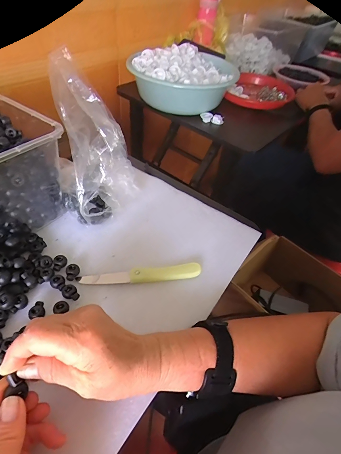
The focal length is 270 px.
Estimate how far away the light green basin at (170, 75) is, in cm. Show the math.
Edges: (128, 70), (238, 70)
Real size across the line of sight: about 30.3 cm
Size in the image = 238 - 128 = 110 px
Distance = focal length * real size / size in the image = 270 * 30.3 / 110 = 74.4 cm
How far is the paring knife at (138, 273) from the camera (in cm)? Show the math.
Edges: (78, 282), (201, 269)
Real size across the line of sight: about 16.7 cm
Size in the image = sqrt((201 - 78)^2 + (282 - 269)^2) = 124 px
Distance = focal length * real size / size in the image = 270 * 16.7 / 124 = 36.4 cm
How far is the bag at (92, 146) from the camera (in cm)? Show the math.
Edges: (65, 47), (100, 222)
Real size across the line of sight: about 26.6 cm
Size in the image = sqrt((100 - 65)^2 + (222 - 47)^2) = 178 px
Distance = focal length * real size / size in the image = 270 * 26.6 / 178 = 40.3 cm
